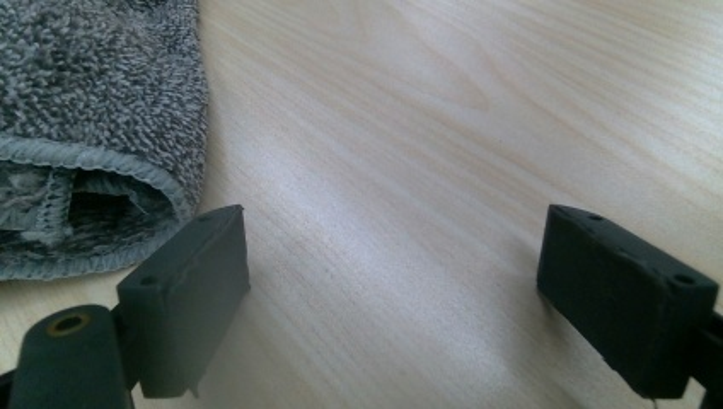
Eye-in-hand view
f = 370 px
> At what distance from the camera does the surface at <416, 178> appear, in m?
about 0.119m
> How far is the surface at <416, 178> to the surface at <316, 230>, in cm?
about 3.6cm
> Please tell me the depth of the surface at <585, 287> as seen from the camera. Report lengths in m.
about 0.074m
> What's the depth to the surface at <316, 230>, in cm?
about 11.1cm
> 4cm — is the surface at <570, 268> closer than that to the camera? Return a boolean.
false
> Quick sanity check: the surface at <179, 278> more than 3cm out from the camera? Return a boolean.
true
